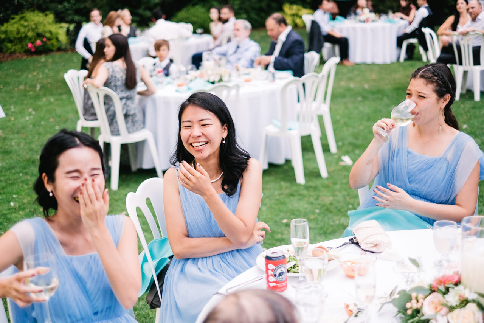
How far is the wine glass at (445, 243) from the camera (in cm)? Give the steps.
Opposite edges: (445, 219), (445, 266)
Real size ≈ 16.5 cm
Apparent size = 266 − 219 = 47 px
Focal length ≈ 450 px
Distance from the camera = focal length × real size ÷ apparent size = 450 × 16.5 ÷ 47 = 158.0 cm
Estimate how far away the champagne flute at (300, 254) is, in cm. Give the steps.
Opposite edges: (299, 218), (301, 282)
Real size ≈ 22.9 cm
Apparent size = √((301 − 299)² + (282 − 218)²) = 64 px
Distance from the camera = focal length × real size ÷ apparent size = 450 × 22.9 ÷ 64 = 161.0 cm
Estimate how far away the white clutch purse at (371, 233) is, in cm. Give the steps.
Opposite edges: (363, 221), (380, 252)
Real size ≈ 14.1 cm
Apparent size = √((380 − 363)² + (252 − 221)²) = 35 px
Distance from the camera = focal length × real size ÷ apparent size = 450 × 14.1 ÷ 35 = 181.3 cm
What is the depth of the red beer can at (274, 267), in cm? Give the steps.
Opposite edges: (275, 249), (276, 291)
Real size ≈ 14.6 cm
Apparent size = √((276 − 275)² + (291 − 249)²) = 42 px
Distance from the camera = focal length × real size ÷ apparent size = 450 × 14.6 ÷ 42 = 156.4 cm
